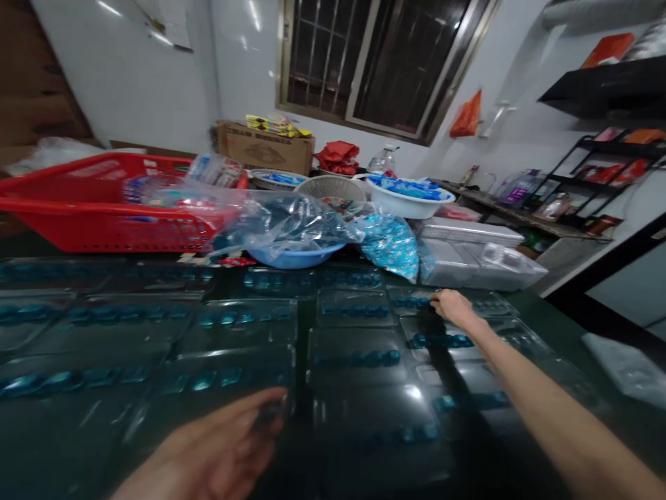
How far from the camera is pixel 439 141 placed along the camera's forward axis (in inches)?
73.80

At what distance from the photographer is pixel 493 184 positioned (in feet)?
6.483

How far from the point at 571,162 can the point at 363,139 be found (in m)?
1.471

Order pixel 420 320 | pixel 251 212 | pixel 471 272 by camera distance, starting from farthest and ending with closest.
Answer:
1. pixel 471 272
2. pixel 420 320
3. pixel 251 212

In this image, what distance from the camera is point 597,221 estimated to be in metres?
1.156

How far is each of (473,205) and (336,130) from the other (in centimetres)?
133.1

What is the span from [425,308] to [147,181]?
82.1 centimetres

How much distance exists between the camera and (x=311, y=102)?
65.20 inches

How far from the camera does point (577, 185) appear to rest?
1171 millimetres

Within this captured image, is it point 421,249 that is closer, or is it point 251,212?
point 251,212

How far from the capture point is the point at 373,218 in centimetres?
58.8

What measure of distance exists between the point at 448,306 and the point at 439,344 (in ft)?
0.311

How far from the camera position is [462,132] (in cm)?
174.8

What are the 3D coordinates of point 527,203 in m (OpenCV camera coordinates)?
(1.527, -0.485, 1.504)

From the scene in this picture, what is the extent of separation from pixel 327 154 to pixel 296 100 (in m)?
0.915

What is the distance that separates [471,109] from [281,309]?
96.00 inches

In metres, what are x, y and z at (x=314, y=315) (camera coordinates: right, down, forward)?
(-0.031, 0.156, 0.408)

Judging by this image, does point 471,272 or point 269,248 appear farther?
point 471,272

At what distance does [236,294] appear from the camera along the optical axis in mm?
445

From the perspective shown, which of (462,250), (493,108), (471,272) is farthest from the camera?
(493,108)

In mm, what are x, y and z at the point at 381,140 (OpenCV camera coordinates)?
(425, -1268, 1822)

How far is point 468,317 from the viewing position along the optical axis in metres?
0.350

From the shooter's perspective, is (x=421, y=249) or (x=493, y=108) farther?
(x=493, y=108)
